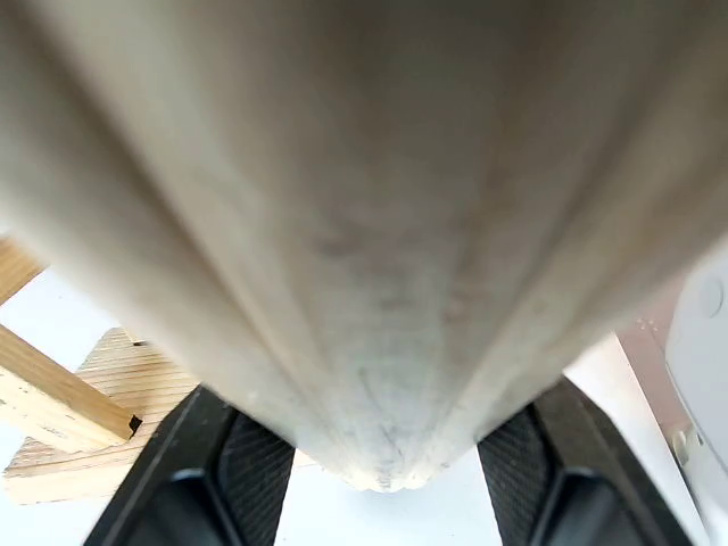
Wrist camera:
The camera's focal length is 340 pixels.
Q1. What's the distance to point (413,423) from the camera position? Measure in m.
A1. approx. 0.068m

Q2. Estimate the distance between the camera and point (323,105). Measure in m.
A2. approx. 0.037m

Q3. distance between point (307,239) and point (193,274)? Measure in m.
A3. approx. 0.017m

Q4. Could you estimate how far point (671,455) is from the camera? Measure in m.
A4. approx. 0.215m

Q5. Checking: how far is point (193,274) from my camera right now? Measure in m.
A5. approx. 0.047m

